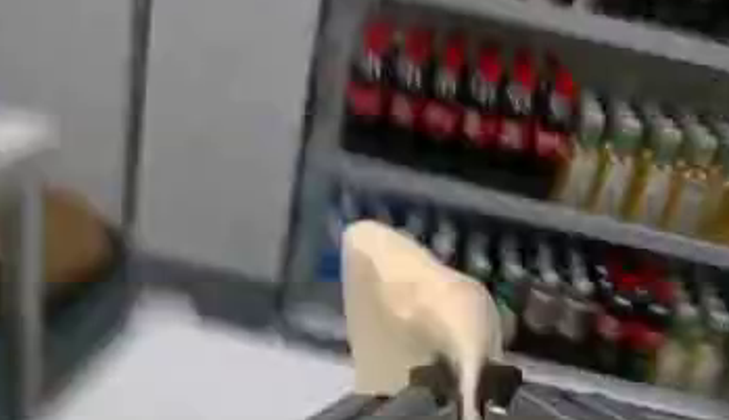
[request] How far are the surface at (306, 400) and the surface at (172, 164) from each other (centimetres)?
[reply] 163.1 centimetres.
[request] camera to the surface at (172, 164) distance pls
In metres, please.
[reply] 2.079 metres.
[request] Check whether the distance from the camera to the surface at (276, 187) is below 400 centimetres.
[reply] Yes.
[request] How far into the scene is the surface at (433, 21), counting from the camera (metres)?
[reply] 1.524 metres.
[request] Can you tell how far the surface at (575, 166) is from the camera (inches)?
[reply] 50.2 inches.
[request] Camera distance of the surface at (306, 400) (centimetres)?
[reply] 55.7 centimetres.
